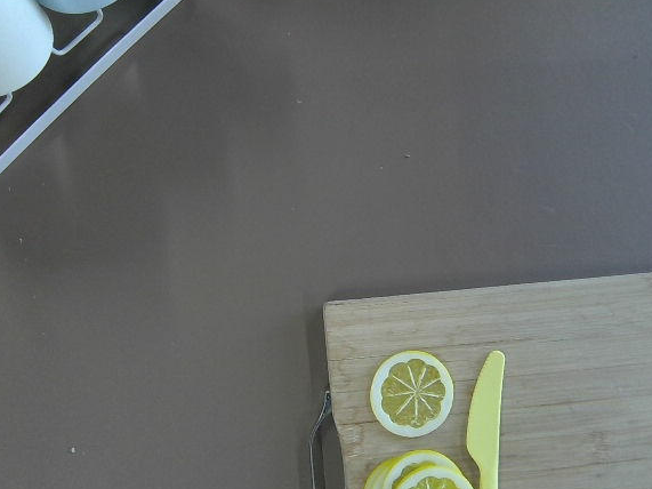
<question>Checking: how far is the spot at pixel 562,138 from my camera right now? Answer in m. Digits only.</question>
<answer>0.411</answer>
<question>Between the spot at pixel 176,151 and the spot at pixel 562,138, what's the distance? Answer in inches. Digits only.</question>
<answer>11.5</answer>
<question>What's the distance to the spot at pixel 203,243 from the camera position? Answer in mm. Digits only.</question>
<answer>389</answer>
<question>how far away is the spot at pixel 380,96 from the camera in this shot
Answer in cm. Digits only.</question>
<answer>40.6</answer>
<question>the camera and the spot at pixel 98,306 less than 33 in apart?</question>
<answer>yes</answer>
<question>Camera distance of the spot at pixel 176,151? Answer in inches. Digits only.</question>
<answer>15.5</answer>
